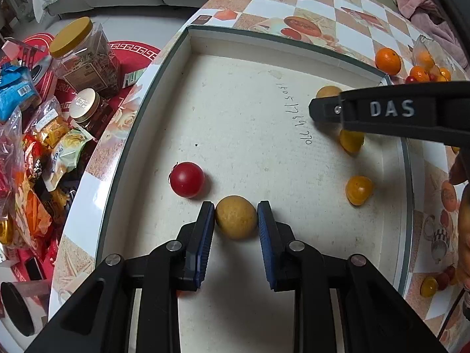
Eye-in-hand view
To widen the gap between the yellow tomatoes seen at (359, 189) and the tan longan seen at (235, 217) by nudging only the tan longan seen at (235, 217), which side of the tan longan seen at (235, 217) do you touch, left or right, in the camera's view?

Right

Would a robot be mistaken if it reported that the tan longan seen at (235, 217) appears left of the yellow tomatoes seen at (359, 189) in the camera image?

No

